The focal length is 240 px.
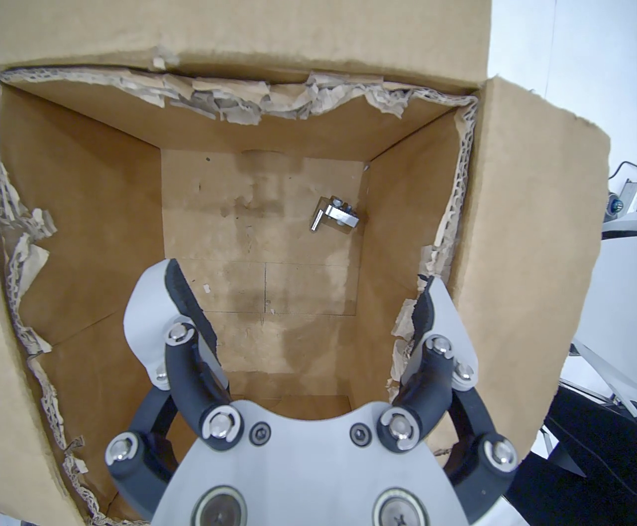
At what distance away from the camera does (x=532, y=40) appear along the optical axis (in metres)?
0.26

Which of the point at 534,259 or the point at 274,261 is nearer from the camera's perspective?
the point at 534,259

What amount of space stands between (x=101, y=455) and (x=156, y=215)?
0.692 feet

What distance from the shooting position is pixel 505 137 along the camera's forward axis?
0.10 metres

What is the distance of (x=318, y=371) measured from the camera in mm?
303

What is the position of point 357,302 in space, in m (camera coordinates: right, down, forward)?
(0.057, 0.042, 0.280)

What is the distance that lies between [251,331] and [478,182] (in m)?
0.26

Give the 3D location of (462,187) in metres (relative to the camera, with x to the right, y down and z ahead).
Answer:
(0.073, -0.038, 0.110)

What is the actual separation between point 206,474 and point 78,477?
0.636 feet

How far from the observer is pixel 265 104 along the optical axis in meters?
0.11

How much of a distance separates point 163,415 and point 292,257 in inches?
8.08

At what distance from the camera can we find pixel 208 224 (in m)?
0.26

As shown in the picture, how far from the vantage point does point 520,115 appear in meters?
0.10

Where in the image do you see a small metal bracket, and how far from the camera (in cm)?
(335,214), 23.8 cm

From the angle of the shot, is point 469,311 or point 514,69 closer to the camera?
point 469,311

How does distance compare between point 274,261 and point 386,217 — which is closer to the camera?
point 386,217

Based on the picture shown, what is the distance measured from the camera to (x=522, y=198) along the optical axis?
0.361 feet

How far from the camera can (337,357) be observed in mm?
299
